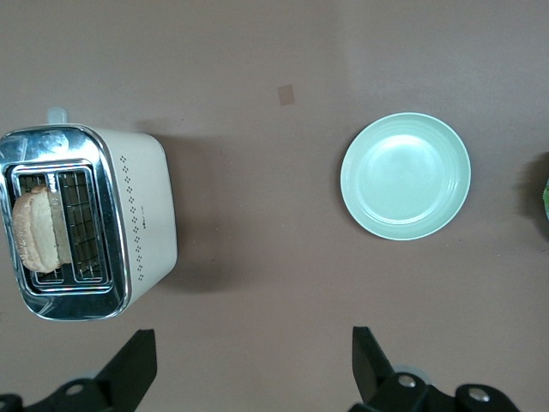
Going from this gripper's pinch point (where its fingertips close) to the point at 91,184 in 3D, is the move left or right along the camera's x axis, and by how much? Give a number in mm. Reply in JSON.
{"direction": "left", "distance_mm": 210}

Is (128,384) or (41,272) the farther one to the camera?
(41,272)

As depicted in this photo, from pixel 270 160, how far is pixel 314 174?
76mm

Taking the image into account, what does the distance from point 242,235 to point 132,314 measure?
26.3 cm

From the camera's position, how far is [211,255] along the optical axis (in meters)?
0.587

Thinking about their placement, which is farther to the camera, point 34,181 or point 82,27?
point 82,27

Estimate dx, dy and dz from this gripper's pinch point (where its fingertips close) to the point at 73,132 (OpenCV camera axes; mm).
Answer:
(-227, -152, 219)

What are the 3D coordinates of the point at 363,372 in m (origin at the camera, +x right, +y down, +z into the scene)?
(0.034, 0.064, 0.130)

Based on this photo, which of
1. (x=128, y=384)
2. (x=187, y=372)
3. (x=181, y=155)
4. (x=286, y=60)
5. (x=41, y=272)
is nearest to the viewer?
(x=128, y=384)

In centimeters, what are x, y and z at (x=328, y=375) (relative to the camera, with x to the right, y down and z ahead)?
(9.3, 30.4, 60.7)

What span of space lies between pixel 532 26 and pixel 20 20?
80.6cm

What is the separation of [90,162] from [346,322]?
0.471 metres

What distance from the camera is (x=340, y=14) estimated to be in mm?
508

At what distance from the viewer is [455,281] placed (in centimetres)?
56.0

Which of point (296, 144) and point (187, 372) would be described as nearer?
point (296, 144)

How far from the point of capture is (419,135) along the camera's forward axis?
51.9 cm

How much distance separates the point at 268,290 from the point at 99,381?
19.15 inches

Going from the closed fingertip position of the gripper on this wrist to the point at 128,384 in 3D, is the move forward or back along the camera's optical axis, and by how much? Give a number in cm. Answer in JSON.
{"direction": "back", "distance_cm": 4.2}

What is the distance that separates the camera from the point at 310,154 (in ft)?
1.790

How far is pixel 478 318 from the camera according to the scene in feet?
1.861

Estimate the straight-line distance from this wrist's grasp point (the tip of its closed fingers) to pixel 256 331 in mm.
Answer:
469

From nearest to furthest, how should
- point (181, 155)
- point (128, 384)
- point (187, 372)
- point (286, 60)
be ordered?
point (128, 384) < point (286, 60) < point (181, 155) < point (187, 372)

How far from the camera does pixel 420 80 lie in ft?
1.687

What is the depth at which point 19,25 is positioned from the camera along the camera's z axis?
0.549m

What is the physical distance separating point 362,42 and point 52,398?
557 millimetres

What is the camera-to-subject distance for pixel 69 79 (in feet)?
1.827

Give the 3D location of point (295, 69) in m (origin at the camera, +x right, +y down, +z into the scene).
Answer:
(0.029, -0.222, 0.526)
